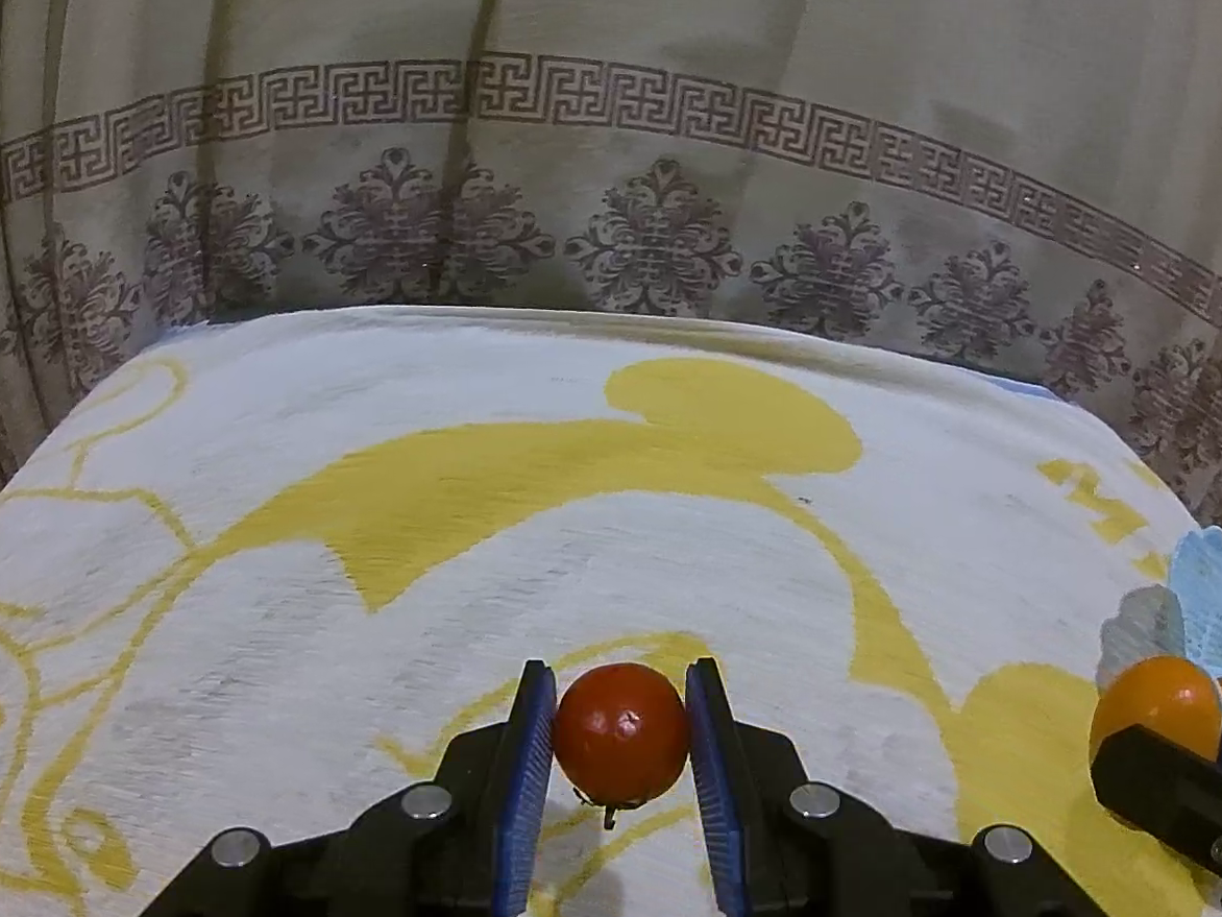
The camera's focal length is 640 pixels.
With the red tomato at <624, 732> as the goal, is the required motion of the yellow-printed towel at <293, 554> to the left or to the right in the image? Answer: Right.
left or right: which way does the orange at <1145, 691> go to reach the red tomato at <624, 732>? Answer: Left.
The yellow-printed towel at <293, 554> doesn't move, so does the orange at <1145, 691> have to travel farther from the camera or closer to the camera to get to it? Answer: Farther.
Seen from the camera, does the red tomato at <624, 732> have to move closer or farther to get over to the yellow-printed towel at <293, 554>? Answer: Farther.
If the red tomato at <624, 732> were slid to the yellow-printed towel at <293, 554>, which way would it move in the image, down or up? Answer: Up.
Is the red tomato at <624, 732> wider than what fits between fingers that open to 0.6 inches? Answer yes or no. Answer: Yes.
